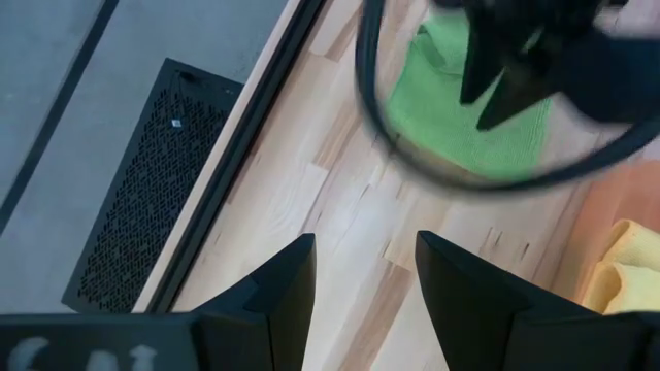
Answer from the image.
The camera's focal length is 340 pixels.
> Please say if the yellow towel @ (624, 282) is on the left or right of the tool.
right
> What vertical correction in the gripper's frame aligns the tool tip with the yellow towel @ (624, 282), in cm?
9.4 cm down
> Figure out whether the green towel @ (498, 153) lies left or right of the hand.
right
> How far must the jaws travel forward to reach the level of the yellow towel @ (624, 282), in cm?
approximately 11.0 cm
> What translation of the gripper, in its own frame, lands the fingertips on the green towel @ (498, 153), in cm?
15.6 cm right / 2.5 cm down / 23.3 cm forward
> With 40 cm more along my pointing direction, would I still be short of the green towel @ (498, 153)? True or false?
false
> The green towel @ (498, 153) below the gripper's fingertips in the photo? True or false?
false
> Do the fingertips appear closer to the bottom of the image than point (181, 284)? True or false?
false
